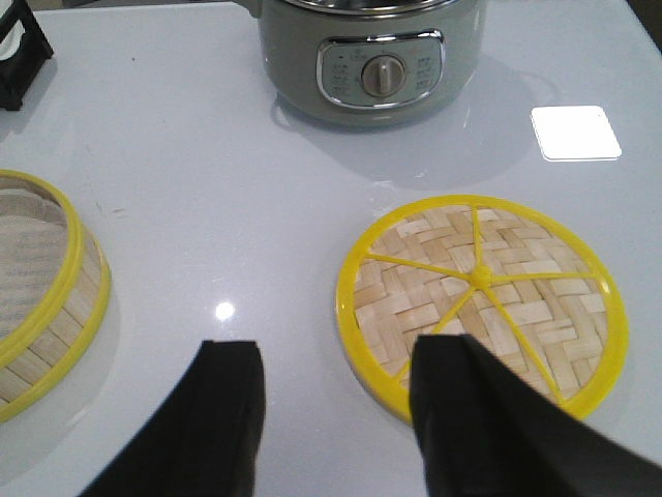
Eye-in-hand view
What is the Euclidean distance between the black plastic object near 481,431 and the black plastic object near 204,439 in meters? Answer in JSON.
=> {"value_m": 0.044}
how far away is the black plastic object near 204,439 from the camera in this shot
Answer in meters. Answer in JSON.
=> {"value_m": 0.080}
